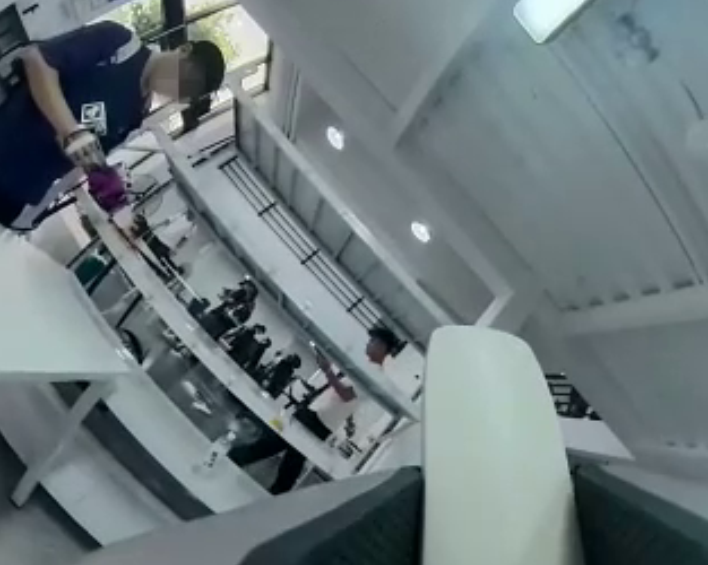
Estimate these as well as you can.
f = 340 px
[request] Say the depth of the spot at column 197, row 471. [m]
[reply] I'd say 1.400 meters.
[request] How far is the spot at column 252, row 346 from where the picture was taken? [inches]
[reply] Around 255.9 inches.
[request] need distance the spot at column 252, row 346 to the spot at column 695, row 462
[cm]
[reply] Roughly 687.1 centimeters.
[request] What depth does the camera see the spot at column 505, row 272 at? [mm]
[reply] Roughly 2331 millimeters from the viewpoint.
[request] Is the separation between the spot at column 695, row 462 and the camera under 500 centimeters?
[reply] yes
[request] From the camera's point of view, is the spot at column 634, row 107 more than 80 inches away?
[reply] no
